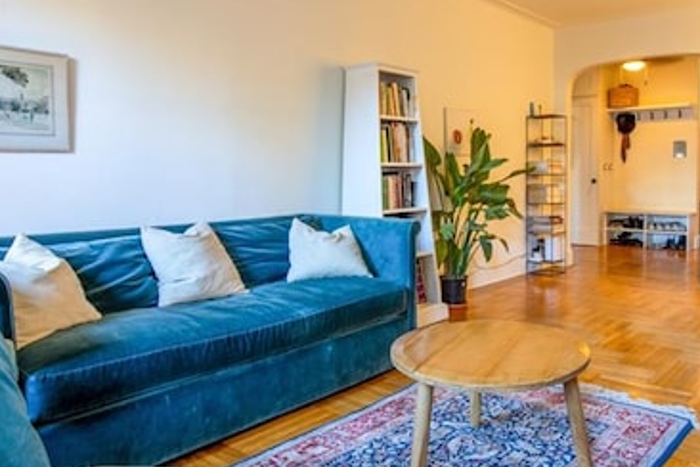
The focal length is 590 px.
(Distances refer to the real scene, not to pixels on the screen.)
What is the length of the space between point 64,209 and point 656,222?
732cm

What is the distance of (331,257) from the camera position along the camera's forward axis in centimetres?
332

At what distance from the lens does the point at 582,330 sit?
377cm

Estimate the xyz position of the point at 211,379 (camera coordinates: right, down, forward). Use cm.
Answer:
(-52, 56, 243)

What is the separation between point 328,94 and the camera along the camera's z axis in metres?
4.03

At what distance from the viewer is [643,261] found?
644 cm

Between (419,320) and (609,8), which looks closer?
(419,320)

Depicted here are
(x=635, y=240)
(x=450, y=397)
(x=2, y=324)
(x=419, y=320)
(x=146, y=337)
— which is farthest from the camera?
(x=635, y=240)

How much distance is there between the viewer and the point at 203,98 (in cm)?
344

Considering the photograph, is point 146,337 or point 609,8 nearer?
point 146,337

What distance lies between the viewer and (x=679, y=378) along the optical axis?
2.84m

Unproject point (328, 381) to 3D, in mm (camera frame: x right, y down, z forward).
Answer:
(-85, 695, 2872)

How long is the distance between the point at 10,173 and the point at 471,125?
11.7 ft

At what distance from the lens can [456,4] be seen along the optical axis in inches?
196

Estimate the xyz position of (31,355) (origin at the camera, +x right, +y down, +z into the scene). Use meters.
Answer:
(-1.02, 0.39, 2.15)

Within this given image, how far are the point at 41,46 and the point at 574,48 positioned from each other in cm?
511

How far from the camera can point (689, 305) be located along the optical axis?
4290mm

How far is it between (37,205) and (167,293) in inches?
27.5

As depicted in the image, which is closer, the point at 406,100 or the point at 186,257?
the point at 186,257

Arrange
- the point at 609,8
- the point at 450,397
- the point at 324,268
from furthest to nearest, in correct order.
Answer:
the point at 609,8, the point at 324,268, the point at 450,397

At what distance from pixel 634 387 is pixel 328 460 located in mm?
1541

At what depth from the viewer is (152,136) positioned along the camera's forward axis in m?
3.24

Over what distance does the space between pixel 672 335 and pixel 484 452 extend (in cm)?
202
